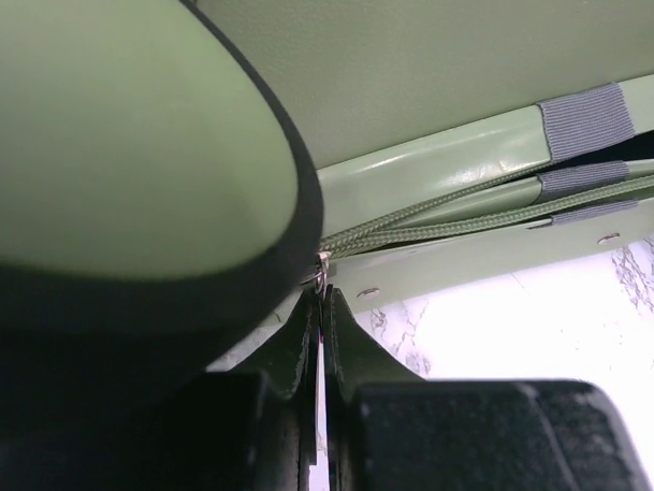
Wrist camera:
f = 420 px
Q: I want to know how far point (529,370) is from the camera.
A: Close to 0.217 metres.
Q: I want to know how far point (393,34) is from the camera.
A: Close to 0.105 metres.
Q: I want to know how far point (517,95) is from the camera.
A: Close to 0.135 metres.
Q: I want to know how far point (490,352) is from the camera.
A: Close to 0.220 metres.
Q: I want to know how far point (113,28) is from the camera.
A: Close to 0.071 metres.
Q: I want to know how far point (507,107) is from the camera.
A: Close to 0.139 metres.
